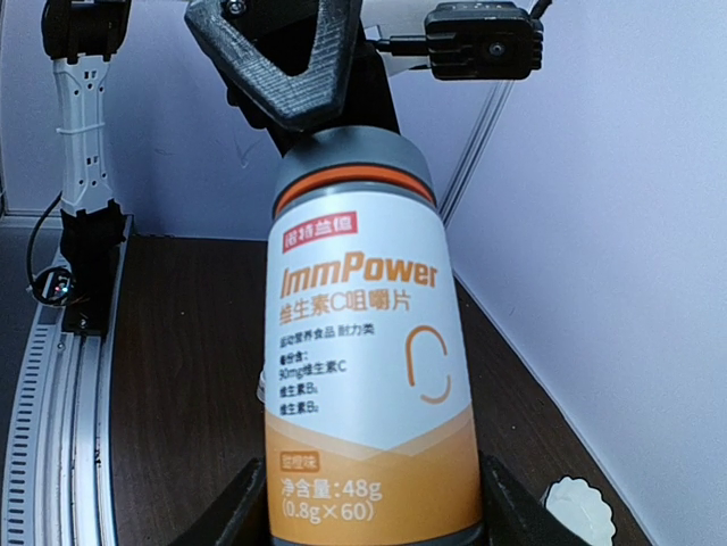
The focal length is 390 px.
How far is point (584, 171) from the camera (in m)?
0.64
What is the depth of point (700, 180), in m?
0.44
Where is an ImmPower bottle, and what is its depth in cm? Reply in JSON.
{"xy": [369, 423], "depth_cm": 7.1}
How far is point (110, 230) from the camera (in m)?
0.43
